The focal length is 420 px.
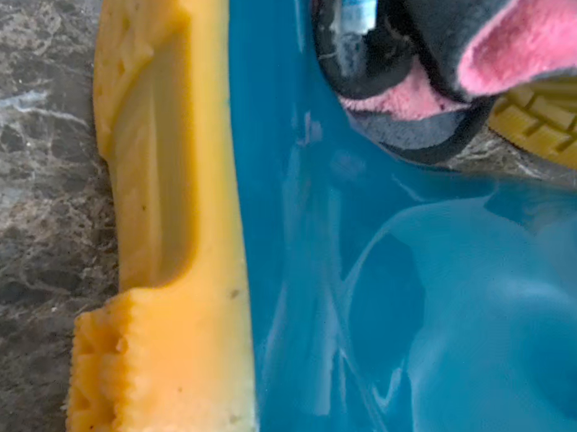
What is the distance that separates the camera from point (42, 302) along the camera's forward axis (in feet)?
0.38

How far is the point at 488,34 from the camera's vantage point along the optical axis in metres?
0.13

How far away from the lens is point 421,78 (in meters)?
0.15

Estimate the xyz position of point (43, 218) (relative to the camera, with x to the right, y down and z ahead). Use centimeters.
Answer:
(-8.2, 0.0, 12.5)

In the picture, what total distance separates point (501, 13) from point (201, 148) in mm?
92

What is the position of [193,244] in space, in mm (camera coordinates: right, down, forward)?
(-17, 5, 73)

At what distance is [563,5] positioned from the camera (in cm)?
13.5

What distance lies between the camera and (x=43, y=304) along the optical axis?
0.12 m

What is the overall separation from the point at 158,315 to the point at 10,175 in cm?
9.7

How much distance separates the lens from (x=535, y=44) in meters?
0.14

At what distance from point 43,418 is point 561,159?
0.898 ft

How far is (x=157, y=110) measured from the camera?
0.274 ft

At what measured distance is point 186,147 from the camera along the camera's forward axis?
0.08 metres

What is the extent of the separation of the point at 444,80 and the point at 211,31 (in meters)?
0.08

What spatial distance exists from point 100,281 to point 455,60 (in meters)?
0.12

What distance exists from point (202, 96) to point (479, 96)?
0.10 meters

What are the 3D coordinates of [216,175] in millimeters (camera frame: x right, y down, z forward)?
(-14, -7, 78)

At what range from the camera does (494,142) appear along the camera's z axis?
0.27 meters
